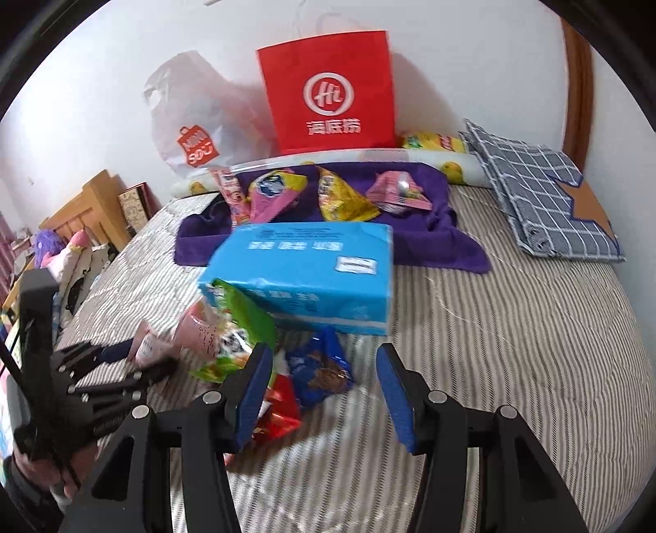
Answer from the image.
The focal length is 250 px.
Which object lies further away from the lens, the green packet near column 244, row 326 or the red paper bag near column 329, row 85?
the red paper bag
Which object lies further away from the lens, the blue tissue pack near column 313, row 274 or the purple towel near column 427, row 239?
the purple towel
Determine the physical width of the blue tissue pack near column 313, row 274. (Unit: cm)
9.3 centimeters
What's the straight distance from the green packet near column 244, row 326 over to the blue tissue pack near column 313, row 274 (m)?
0.059 meters
